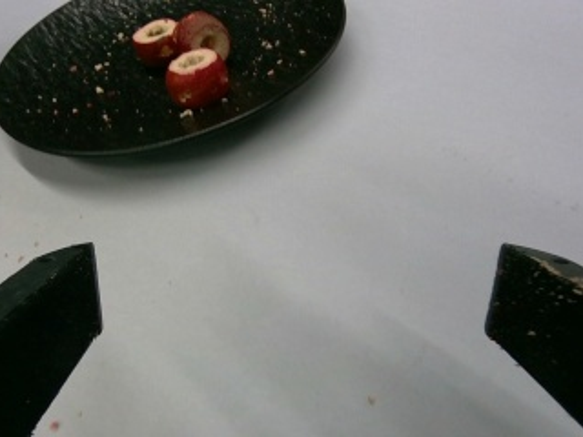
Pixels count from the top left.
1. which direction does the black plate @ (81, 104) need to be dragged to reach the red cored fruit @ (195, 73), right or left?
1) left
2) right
2)
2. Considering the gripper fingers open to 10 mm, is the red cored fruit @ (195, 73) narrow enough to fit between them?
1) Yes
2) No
2)
